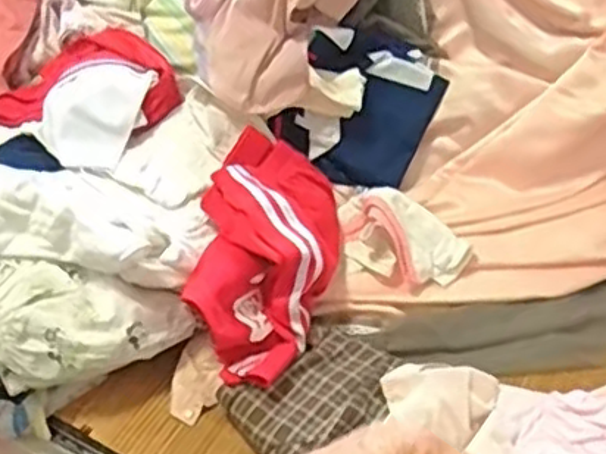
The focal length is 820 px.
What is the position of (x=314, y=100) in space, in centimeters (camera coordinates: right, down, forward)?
(1.2, -14.3, 94.3)

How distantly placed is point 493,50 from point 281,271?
36.6 cm

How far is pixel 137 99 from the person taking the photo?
923 mm

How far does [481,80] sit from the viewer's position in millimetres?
955

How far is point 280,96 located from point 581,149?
0.344m

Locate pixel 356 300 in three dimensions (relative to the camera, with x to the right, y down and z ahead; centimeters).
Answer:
(5.9, 8.2, 91.4)

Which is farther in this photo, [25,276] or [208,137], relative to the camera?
[208,137]

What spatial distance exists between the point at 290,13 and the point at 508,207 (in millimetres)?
326

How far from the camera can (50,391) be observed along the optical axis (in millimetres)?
841

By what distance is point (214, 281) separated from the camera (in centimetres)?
82.7

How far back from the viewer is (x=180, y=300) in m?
0.843

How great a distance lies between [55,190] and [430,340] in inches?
16.68

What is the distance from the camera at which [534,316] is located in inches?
35.77

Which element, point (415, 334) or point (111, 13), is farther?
point (111, 13)

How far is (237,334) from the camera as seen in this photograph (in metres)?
0.817

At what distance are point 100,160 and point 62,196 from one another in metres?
0.078

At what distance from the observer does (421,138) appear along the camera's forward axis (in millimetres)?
977

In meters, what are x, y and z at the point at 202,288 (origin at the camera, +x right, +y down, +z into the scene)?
(-0.102, 0.063, 0.826)

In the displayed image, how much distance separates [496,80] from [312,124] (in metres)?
0.213

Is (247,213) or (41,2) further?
(41,2)

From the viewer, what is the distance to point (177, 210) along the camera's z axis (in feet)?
2.904
